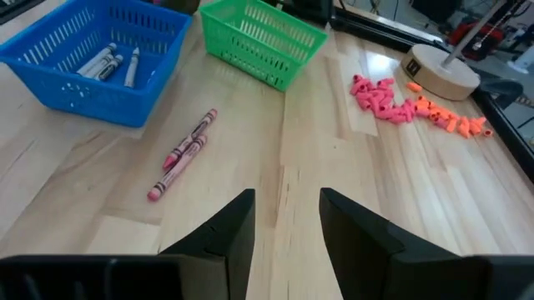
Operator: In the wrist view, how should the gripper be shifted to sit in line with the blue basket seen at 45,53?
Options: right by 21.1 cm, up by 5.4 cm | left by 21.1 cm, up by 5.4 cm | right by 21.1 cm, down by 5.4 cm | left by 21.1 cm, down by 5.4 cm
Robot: left by 21.1 cm, up by 5.4 cm
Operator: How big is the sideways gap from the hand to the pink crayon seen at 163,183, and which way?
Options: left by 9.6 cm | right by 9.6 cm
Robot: left by 9.6 cm
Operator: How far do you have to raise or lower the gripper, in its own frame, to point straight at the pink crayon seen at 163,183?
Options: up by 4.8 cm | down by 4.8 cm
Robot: down by 4.8 cm
